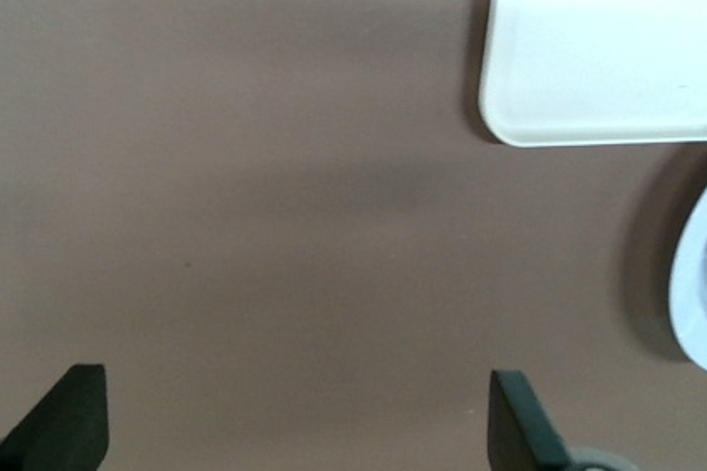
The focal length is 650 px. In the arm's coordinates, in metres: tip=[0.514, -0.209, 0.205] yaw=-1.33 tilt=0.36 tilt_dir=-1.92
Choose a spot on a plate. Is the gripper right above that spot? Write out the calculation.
Plate: at (692, 295)
Going straight down, the gripper lands at: (204, 172)
Gap right in the picture ≈ 0.334 m
Gap up in the picture ≈ -0.124 m
Picture right, in the arm's axes = (cos(yaw), sin(yaw)) = (cos(-1.33), sin(-1.33)) = (0.238, -0.971)
Picture up, in the arm's axes = (-sin(yaw), cos(yaw)) = (0.971, 0.238)
Move = gap right · picture right + gap up · picture up = 0.334 · (0.238, -0.971) + (-0.124) · (0.971, 0.238) = (-0.041, -0.354) m
Goal = tip + move = (0.514, -0.209) + (-0.041, -0.354) = (0.473, -0.563) m
Distance to move = √((-0.041)² + (-0.354)²) = 0.356 m
Lined up (within 0.02 m)? 0.356 ≥ 0.02, so no
